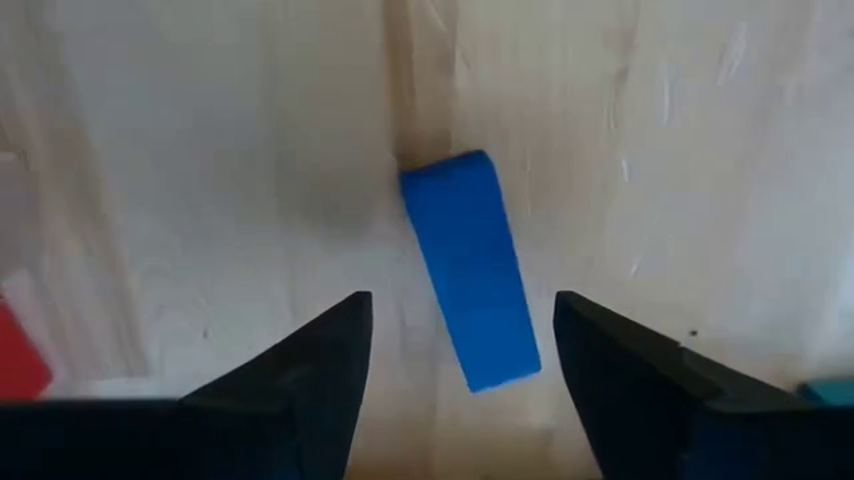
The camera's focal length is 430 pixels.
Query: In this picture, how far from the camera is the red block near [20, 354] in mm?
Result: 128 millimetres
Query: For the blue block near [470, 271], is its width over 50 millimetres? Return a boolean.
Result: False
Query: Q: distance between the blue block near [470, 271] and the red block near [20, 354] in mm?
Result: 136 millimetres
